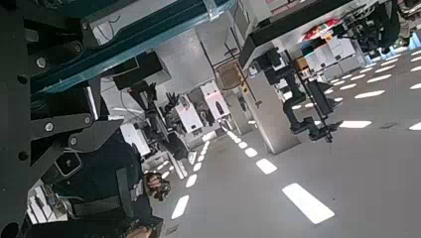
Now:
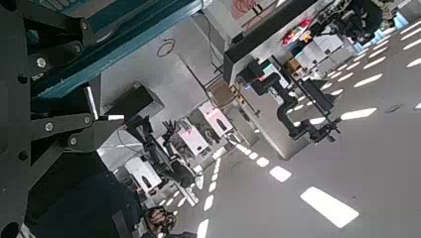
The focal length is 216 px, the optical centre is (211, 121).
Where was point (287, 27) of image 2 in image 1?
[314, 22]
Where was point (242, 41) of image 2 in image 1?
[269, 26]
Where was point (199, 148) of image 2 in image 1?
[193, 126]
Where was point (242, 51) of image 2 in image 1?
[267, 36]
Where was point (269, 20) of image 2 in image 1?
[301, 10]
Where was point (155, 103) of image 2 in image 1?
[163, 72]
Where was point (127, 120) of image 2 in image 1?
[133, 84]
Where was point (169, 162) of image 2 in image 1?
[166, 132]
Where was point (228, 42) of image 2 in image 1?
[254, 24]
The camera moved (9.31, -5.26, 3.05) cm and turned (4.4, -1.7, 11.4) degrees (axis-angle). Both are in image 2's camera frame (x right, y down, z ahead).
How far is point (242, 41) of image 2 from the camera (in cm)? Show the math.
Match in image 1: (269, 26)
Lens distortion: small
Corrected for the turn = (269, 26) rotated by (-4.4, 1.7, -11.4) degrees = (256, 35)
Shift in x = 256 - 242 = 14 px
Pixels from centre = 256 - 211 = 45 px
Depth = (focal length * move right - pixels from centre * move ahead) / shift = (216 * 9.31 - 45 * 3.05) / 14 = (2010.96 - 137.25) / 14 = 1873.71 / 14 = 133.8 cm
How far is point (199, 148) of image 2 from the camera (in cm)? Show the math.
Match in image 1: (193, 126)
Lens distortion: small
Corrected for the turn = (193, 126) rotated by (-4.4, 1.7, -11.4) degrees = (202, 145)
Shift in x = 202 - 199 = 3 px, too small to triangulate
Depth by eye ≈ 619.9 cm
